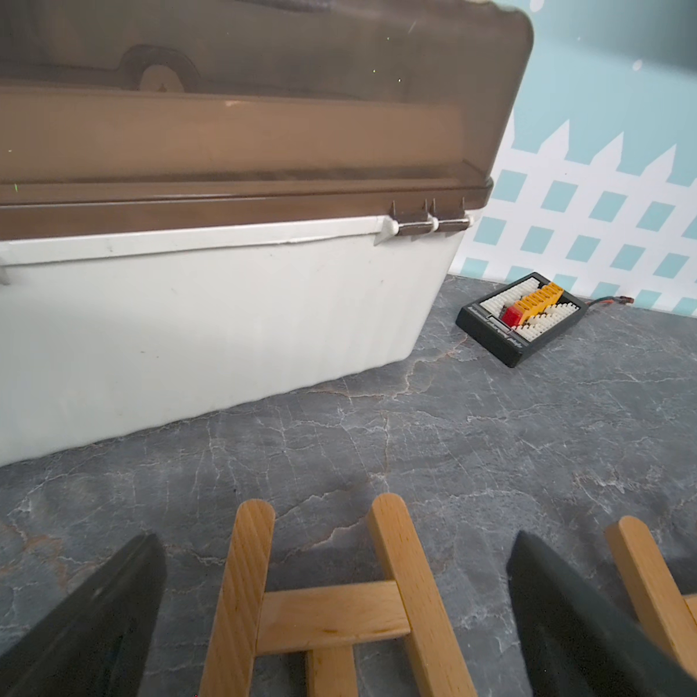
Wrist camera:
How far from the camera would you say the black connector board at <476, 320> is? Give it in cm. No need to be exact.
35 centimetres
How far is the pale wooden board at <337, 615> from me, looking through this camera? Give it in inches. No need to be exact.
6 inches
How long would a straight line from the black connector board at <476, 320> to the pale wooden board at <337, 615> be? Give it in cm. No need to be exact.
26 centimetres
